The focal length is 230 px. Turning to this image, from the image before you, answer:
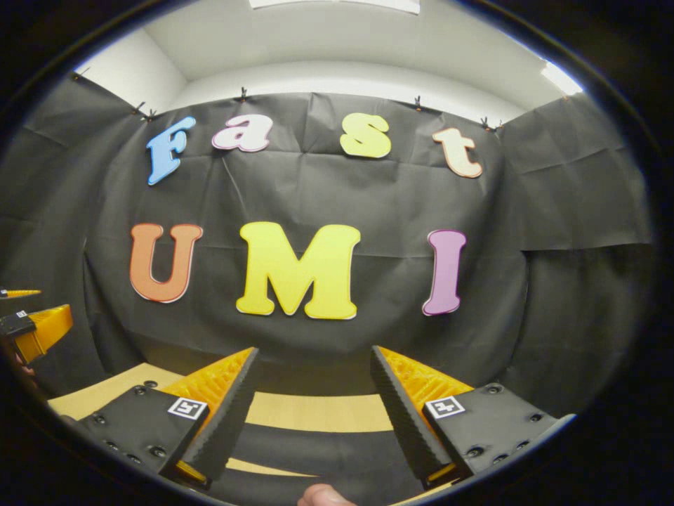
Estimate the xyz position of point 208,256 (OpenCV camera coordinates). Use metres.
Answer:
(-0.388, 0.012, 0.607)

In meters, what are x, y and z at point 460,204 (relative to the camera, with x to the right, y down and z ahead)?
(0.466, -0.205, 0.739)

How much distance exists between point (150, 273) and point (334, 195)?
0.68 metres

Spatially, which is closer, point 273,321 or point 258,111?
point 273,321

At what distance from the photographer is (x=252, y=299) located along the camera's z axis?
0.60 m

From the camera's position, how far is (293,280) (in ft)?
2.02

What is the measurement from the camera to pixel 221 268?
606 millimetres

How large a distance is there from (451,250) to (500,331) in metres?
0.47

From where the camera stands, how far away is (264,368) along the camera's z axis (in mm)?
587

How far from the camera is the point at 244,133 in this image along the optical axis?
0.69 meters

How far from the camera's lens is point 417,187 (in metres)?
0.74

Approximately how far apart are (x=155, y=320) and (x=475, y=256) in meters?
1.15

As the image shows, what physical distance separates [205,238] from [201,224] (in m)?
0.06

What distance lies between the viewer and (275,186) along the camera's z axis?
2.182 feet

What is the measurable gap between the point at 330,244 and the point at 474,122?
1.09 meters

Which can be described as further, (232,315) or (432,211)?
(432,211)

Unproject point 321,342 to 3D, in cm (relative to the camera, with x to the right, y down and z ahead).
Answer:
(-3.9, 29.2, 60.1)

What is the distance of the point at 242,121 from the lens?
69.0 centimetres

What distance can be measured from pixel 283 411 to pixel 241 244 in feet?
2.00

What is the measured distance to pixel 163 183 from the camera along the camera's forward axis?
577mm

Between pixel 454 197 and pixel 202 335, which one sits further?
pixel 454 197
